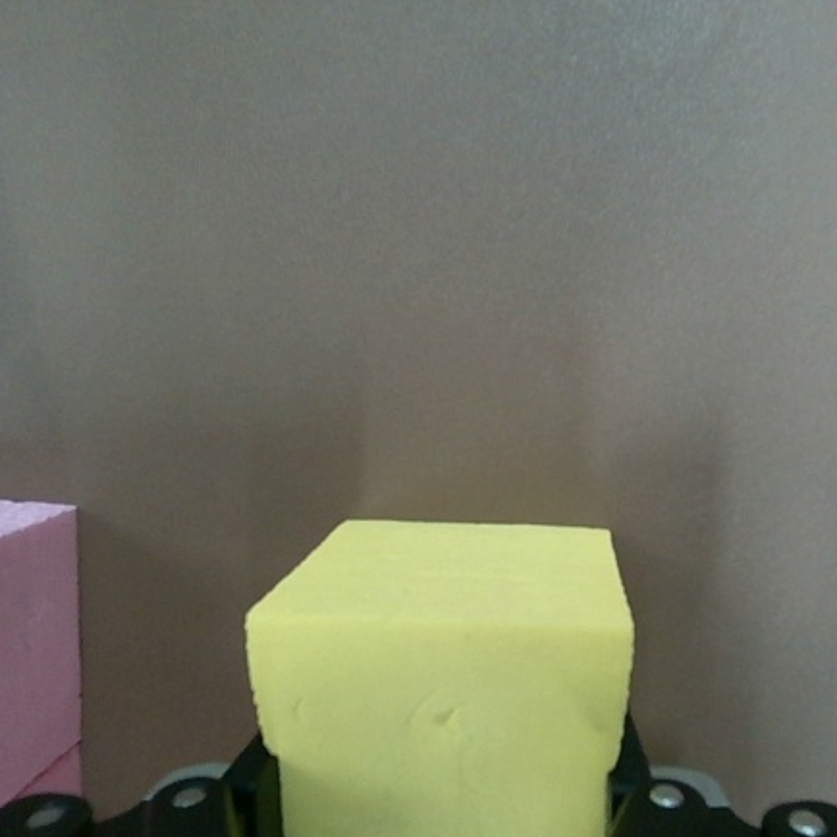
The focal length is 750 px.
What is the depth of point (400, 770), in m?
0.12
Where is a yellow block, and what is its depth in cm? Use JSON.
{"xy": [442, 666], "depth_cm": 11.8}
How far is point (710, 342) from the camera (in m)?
0.17
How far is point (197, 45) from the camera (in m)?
0.16
